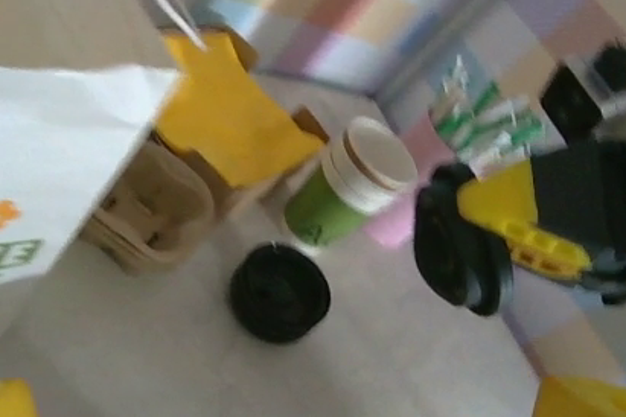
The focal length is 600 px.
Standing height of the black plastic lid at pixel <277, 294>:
5 cm
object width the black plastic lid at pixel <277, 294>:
8 cm
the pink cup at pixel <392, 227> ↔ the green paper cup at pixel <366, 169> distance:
20 cm
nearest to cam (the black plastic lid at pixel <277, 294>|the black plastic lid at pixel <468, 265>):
the black plastic lid at pixel <468, 265>
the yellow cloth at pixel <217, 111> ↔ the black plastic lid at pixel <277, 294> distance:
22 cm
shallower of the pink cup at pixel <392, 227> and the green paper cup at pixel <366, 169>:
the green paper cup
